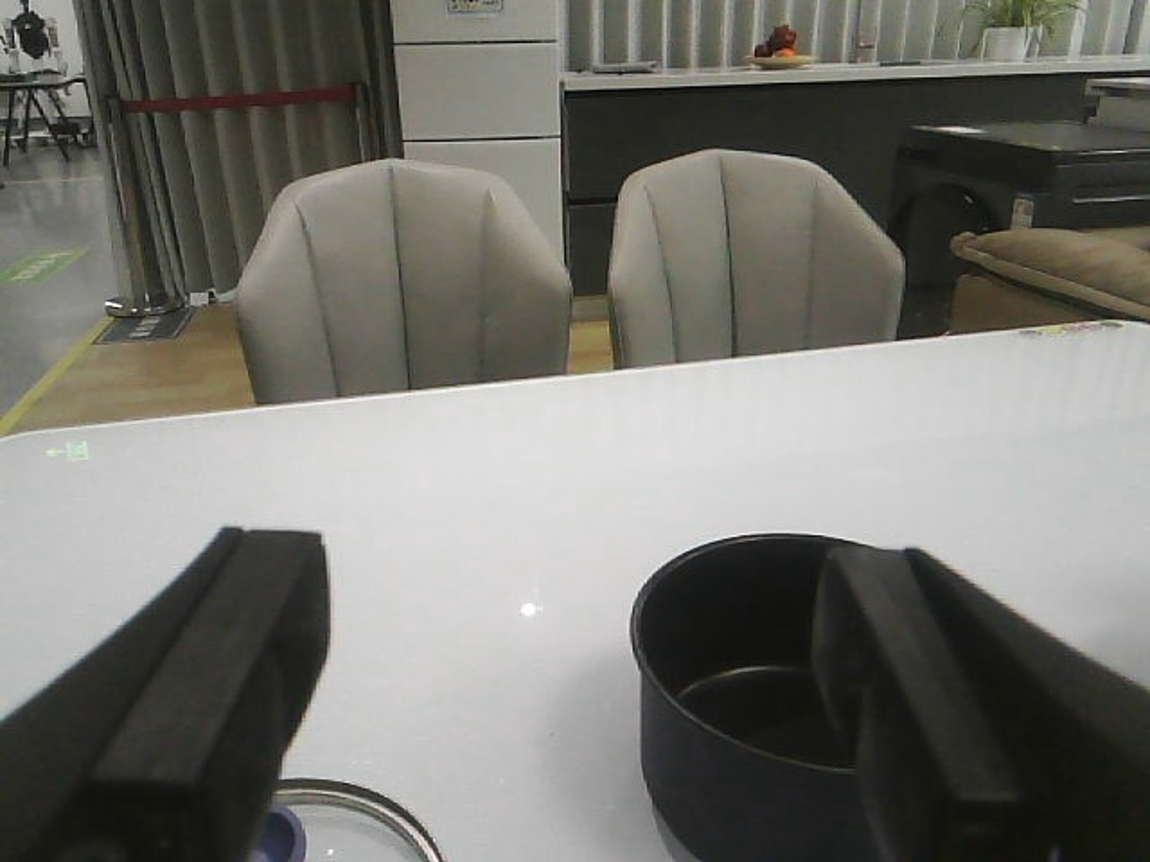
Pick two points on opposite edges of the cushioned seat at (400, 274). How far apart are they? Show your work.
True size: about 41.6 cm
Opposite edges: (238, 291), (555, 258)
Size in pixels = sqrt((555 - 238)^2 + (291 - 258)^2) = 319 px
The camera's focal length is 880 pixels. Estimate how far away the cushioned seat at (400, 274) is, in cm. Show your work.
Depth = focal length * true size / size in pixels = 880 * 41.6 / 319 = 114.8 cm
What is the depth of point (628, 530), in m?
0.66
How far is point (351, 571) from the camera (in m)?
0.62
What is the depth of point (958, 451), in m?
0.77
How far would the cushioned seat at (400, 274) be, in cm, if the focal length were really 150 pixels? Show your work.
Depth = focal length * true size / size in pixels = 150 * 41.6 / 319 = 19.6 cm
